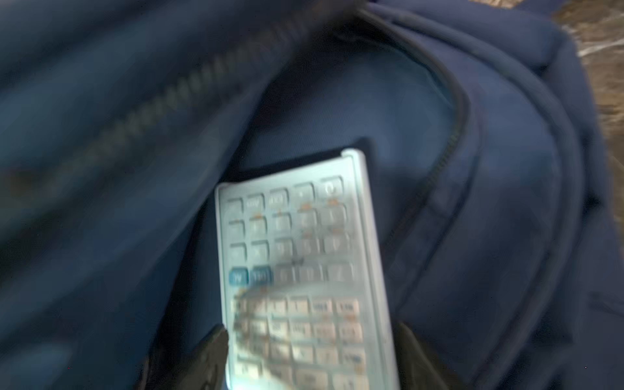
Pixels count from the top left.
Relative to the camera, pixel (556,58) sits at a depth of 8.5 centimetres.
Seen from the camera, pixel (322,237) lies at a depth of 8.9 centimetres.
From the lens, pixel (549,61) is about 8.6 centimetres away.
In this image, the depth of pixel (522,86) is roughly 8.5 centimetres.
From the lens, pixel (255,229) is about 10.0 centimetres away.
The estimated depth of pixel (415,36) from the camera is 9.8 centimetres.
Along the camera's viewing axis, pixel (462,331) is 8.6 centimetres out.
